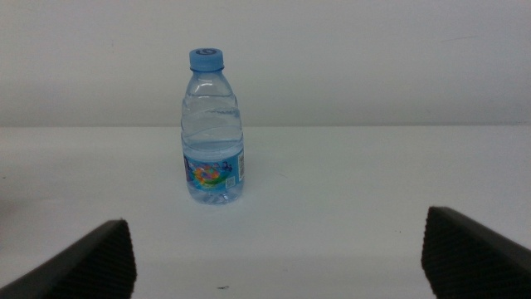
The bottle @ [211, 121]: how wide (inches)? 2in
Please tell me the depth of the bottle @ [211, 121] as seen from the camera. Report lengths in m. 0.36m
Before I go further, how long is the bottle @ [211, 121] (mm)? 160mm
